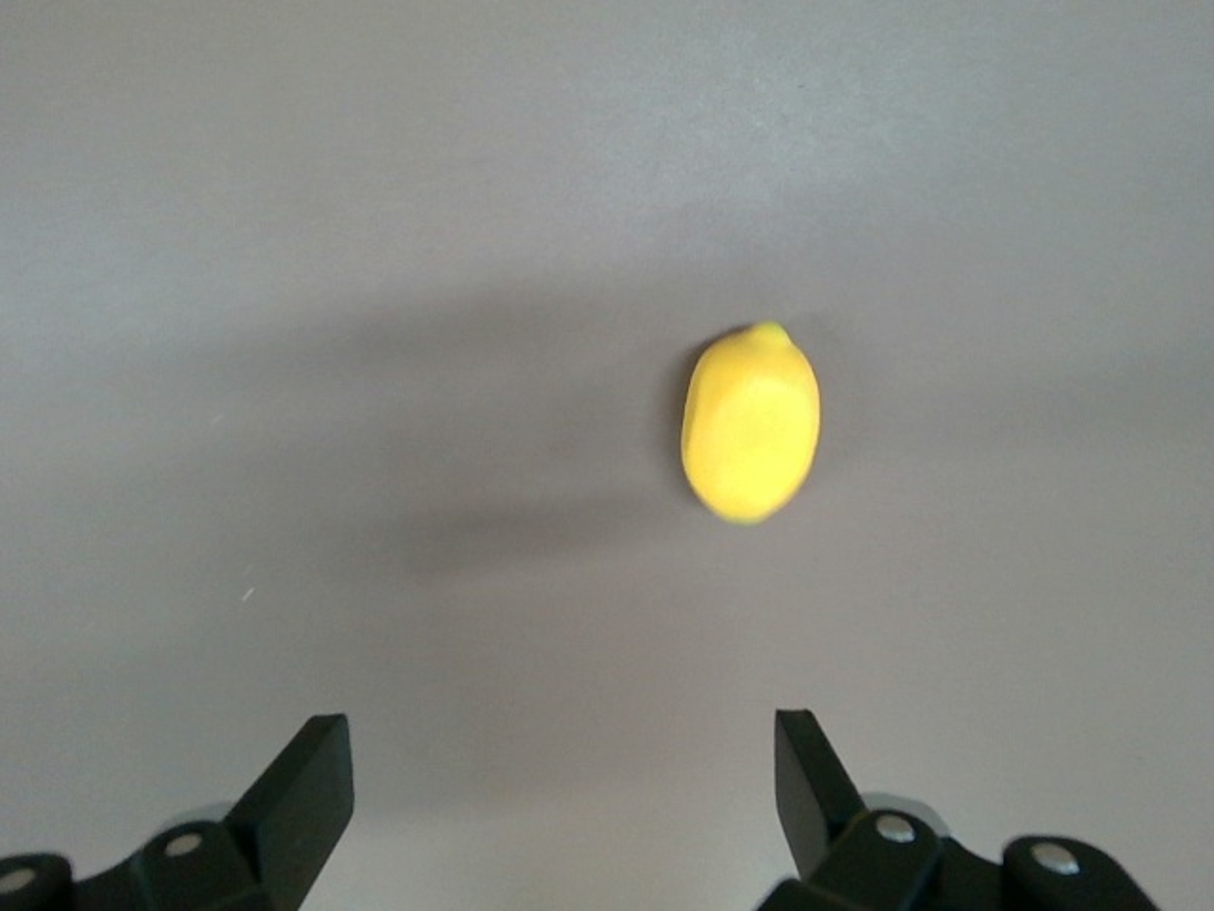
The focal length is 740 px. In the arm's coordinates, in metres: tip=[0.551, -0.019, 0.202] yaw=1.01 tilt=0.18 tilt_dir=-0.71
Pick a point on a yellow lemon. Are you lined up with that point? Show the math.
Yellow lemon: pixel (752, 418)
Going straight down, the gripper lands at: (595, 458)
Offset right in the image ~ 0.069 m
Offset up in the image ~ 0.030 m
Image right, in the arm's axes = (cos(yaw), sin(yaw)) = (cos(1.01), sin(1.01)) = (0.532, 0.847)
Image up, in the arm's axes = (-sin(yaw), cos(yaw)) = (-0.847, 0.532)
Move = offset right * image right + offset up * image up = 0.069 * (0.532, 0.847) + 0.030 * (-0.847, 0.532) = (0.011, 0.074) m
New position = tip + move = (0.551, -0.019) + (0.011, 0.074) = (0.562, 0.055) m
Distance to move = sqrt(0.011**2 + 0.074**2) = 0.075 m
Lined up (within 0.02 m)? 0.075 >= 0.02, so no
